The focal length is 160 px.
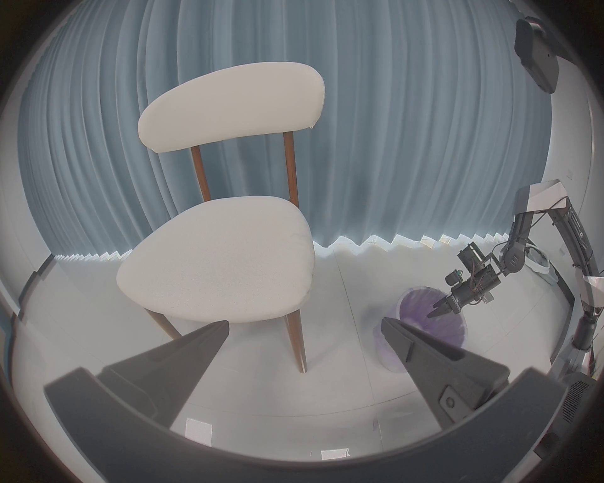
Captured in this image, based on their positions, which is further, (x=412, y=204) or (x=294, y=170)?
(x=412, y=204)

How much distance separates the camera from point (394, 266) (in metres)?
0.821

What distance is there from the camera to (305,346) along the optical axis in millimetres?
524

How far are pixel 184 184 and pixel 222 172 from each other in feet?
0.645

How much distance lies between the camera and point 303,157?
0.660 meters

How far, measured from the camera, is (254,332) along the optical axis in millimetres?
563

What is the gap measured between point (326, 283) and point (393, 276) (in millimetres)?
354

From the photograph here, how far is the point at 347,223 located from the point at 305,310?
528 millimetres

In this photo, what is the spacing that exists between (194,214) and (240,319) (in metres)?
0.322

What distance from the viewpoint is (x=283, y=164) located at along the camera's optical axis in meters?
0.651

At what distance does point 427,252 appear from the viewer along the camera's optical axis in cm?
89.3

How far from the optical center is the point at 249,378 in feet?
1.407

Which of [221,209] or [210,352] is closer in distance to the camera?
[210,352]

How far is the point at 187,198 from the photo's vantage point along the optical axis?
677 mm

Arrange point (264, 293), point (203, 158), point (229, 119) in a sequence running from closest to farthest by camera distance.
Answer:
1. point (264, 293)
2. point (229, 119)
3. point (203, 158)

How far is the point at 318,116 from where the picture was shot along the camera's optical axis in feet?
0.953

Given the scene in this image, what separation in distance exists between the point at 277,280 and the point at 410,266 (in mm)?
879

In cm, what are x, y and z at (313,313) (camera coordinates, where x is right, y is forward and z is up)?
(4.7, 63.3, -29.0)

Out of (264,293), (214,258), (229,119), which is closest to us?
(264,293)

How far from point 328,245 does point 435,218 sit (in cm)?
73.9

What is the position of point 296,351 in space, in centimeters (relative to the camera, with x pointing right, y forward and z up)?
(-1.2, 33.3, -25.1)

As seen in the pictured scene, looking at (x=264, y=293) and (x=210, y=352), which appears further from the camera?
(x=264, y=293)

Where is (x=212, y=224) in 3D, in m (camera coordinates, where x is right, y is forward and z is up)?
(-0.198, 0.335, 0.038)
